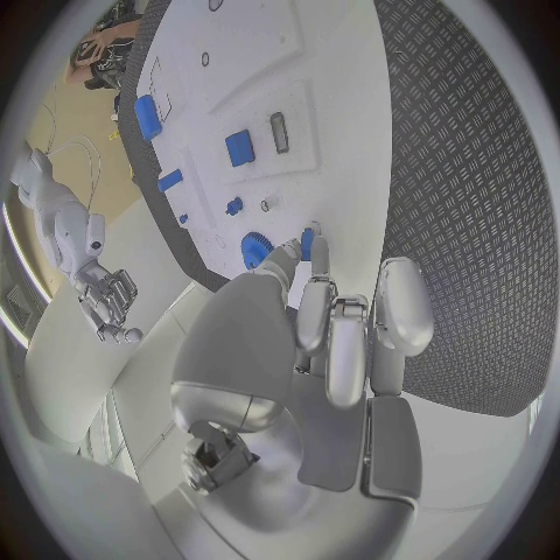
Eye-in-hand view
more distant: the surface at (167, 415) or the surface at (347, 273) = the surface at (167, 415)
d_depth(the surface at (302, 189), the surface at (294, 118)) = 3.4 centimeters
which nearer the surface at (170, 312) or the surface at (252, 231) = the surface at (252, 231)
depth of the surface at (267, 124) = 9.6 centimeters
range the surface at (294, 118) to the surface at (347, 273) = 11.4 centimeters
